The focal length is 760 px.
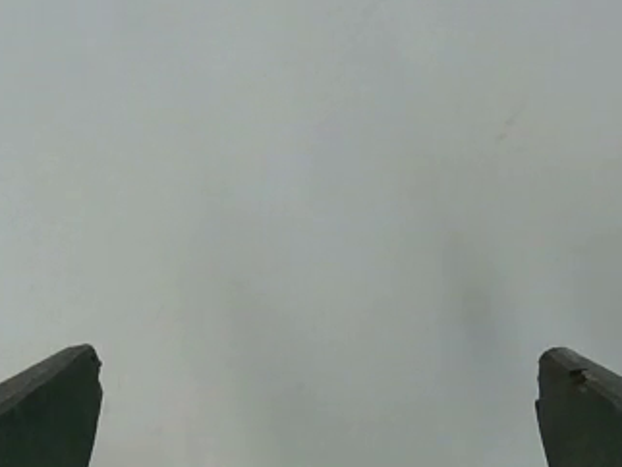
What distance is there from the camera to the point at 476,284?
0.367 metres

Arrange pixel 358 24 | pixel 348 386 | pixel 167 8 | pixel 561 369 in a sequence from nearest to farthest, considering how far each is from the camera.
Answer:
1. pixel 561 369
2. pixel 348 386
3. pixel 358 24
4. pixel 167 8

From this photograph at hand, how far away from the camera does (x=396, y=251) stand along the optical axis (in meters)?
0.386

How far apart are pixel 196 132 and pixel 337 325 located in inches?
5.74

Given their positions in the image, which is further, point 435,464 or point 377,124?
point 377,124

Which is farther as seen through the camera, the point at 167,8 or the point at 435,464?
the point at 167,8

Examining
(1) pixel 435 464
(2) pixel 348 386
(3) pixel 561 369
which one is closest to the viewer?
(3) pixel 561 369

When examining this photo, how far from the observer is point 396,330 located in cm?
37.8

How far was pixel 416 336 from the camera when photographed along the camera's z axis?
37.4 centimetres

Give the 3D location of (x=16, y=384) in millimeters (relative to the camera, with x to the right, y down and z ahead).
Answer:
(-48, 25, 122)

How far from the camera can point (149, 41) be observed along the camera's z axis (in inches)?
18.68

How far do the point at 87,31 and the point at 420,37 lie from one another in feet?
0.734

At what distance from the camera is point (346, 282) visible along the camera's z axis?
0.393m

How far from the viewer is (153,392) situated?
42.5 cm

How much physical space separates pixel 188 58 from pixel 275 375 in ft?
0.652

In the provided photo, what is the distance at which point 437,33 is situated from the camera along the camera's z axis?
40.1 centimetres

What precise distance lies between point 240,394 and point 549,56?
0.775 feet

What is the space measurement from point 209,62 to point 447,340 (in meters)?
0.217

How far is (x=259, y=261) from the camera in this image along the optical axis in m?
0.415

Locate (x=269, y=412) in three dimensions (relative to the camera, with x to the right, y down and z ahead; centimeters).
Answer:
(-2.3, 9.4, 39.6)

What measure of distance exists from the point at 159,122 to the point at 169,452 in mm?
195

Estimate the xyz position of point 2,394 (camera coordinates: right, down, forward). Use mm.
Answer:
(-49, 25, 117)

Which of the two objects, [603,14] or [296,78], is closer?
[603,14]
